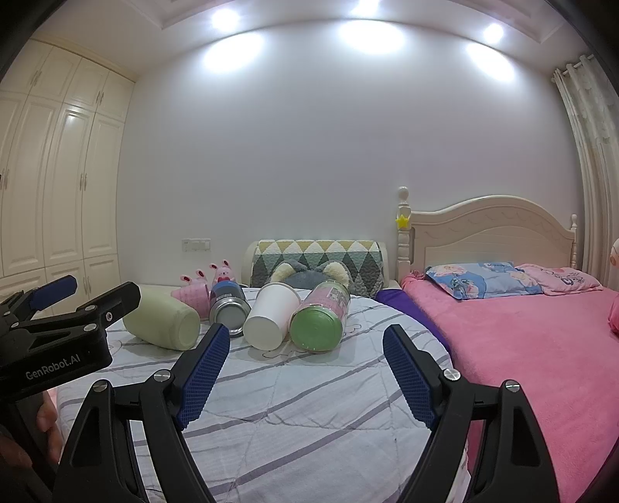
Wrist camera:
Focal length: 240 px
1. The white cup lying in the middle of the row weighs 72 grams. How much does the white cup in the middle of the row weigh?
The white cup weighs 72 grams.
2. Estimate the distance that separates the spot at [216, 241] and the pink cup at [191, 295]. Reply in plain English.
As the crow flies, the spot at [216, 241] to the pink cup at [191, 295] is 117.2 centimetres.
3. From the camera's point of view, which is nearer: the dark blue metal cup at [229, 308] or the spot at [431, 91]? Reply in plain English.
Of the dark blue metal cup at [229, 308] and the spot at [431, 91], the camera is closer to the dark blue metal cup at [229, 308].
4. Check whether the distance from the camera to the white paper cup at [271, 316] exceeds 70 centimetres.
No
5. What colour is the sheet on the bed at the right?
Pink
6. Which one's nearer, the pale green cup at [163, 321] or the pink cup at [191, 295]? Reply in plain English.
Weighing the pale green cup at [163, 321] against the pink cup at [191, 295] for camera distance, the nearer is the pale green cup.
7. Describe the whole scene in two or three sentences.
Black gripper jaws with blue pads reach over a white cloth with grey stripes, where a row of cups or containers lies on its side. Behind them are a padded backrest with a triangle pattern and a plain pale wall lit by ceiling lights. Tall cream cupboards stand on the left, and a bed with a cream headboard and a curtain are on the right.
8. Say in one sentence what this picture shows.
A bedroom seen from a gripper's camera, with several cups or containers lying on their sides on a striped cloth next to a bed.
